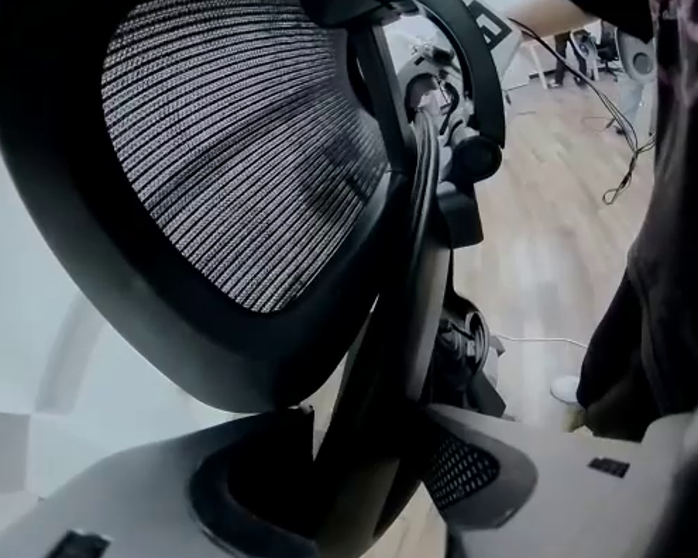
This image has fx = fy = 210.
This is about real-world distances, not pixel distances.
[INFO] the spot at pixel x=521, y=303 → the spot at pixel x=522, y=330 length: 0.142 metres
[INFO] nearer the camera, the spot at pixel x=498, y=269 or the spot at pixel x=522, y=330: The spot at pixel x=522, y=330
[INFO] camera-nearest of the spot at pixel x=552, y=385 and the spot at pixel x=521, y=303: The spot at pixel x=552, y=385
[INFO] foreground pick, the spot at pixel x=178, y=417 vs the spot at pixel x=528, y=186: The spot at pixel x=178, y=417
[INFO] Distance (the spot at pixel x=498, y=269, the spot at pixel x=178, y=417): 2.010 metres
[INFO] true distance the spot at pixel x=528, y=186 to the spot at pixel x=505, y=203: 0.258 metres
